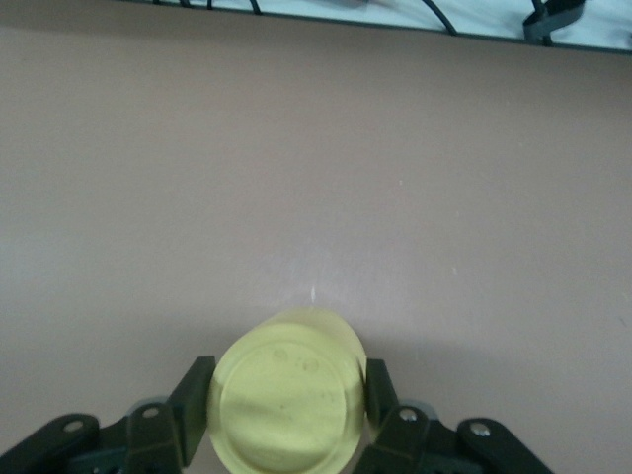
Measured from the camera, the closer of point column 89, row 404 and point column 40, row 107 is point column 89, row 404.
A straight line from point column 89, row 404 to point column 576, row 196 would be 35.4 cm long.
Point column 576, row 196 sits 26.2 cm from the camera.
